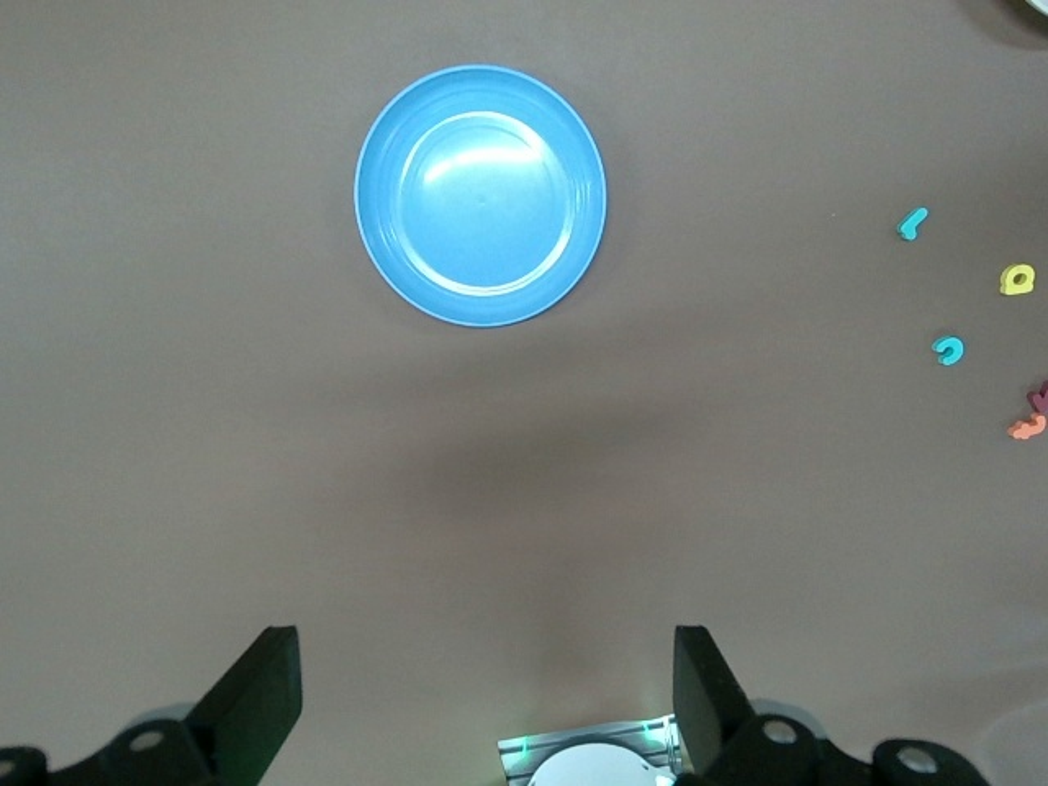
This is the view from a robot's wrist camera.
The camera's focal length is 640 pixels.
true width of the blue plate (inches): 8
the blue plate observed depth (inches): 20
